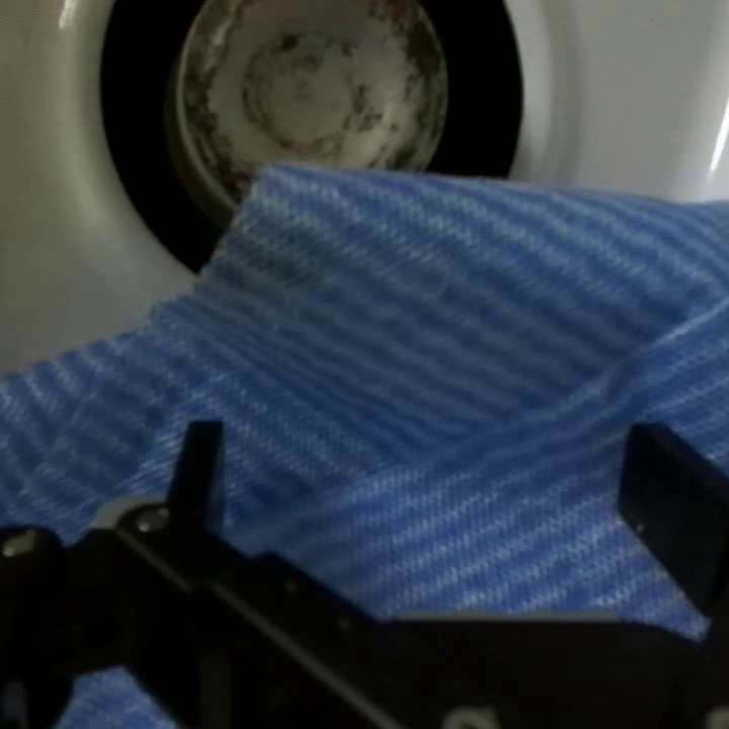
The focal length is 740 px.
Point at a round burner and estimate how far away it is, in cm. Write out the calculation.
Position in the image: (291, 79)
Opposite edges: (106, 135), (517, 135)
Span in the image = 517 − 106 = 411 px
Real span ≈ 9.9 cm
Depth = focal length × real span ÷ span in the image = 740 × 9.9 ÷ 411 = 17.8 cm
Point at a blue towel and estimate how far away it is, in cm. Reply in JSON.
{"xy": [430, 332], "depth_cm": 15.2}
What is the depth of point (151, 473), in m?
0.161
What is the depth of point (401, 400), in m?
0.161
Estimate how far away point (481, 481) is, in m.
0.167
